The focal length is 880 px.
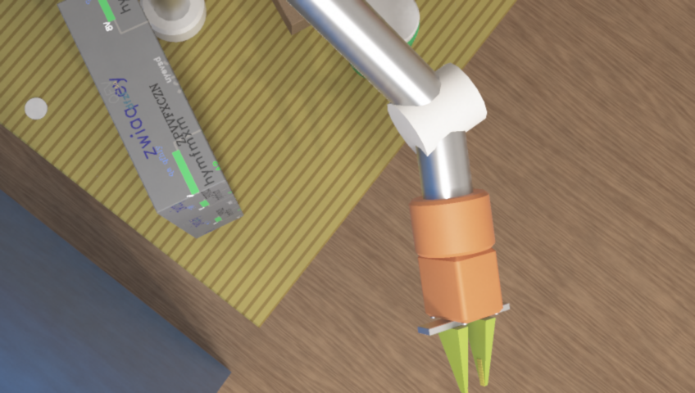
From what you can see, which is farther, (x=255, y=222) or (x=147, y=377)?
(x=147, y=377)

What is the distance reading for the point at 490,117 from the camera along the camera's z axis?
1959 mm

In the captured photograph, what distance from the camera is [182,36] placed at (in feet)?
3.302

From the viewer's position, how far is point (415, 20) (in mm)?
901

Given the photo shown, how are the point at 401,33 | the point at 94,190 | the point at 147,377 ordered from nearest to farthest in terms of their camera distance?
the point at 401,33
the point at 94,190
the point at 147,377

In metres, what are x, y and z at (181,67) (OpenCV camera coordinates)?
(-0.194, -0.151, 1.024)

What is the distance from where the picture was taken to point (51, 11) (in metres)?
1.020

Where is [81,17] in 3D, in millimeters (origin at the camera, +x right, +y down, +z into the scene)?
(-215, -145, 708)

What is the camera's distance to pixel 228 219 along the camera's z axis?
0.973 meters

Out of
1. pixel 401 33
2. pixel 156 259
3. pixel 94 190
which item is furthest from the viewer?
pixel 156 259

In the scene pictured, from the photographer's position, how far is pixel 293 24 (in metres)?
1.000

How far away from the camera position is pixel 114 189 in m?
1.002

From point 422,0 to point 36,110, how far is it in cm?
47.0

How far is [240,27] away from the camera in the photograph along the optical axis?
1.034 m

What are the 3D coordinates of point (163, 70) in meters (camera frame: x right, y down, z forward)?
(-0.149, -0.102, 0.708)

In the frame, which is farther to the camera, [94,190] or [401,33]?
[94,190]

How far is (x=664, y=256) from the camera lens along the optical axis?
6.400 ft

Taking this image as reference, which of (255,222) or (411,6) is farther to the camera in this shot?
(255,222)

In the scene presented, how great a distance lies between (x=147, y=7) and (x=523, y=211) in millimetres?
1156

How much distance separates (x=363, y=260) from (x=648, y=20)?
33.86 inches

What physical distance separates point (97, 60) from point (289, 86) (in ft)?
1.153

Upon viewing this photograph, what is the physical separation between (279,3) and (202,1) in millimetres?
89

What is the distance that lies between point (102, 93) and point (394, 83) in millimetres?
234
